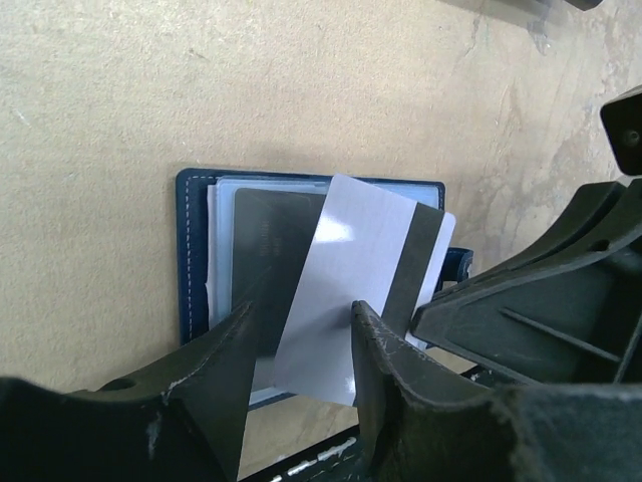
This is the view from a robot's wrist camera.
Operator: Figure out whether the spot at pixel x=342, y=418 or the dark card at x=266, y=252 is nearer the camera. Tell me briefly.
Robot: I'd say the dark card at x=266, y=252.
Operator: Give me the range from the camera to the spot at pixel x=342, y=391. Report lengths in inches. Tell me briefly.
Robot: 6.2 in, roughly.
Operator: 6 in — is the spot at pixel x=209, y=373 closer than that to the camera? (Y/N)
Robot: Y
Operator: Estimate the distance between the camera and the spot at pixel x=263, y=183. Report lengths in inches. Tell me briefly.
Robot: The spot at pixel x=263, y=183 sits about 6.3 in away.
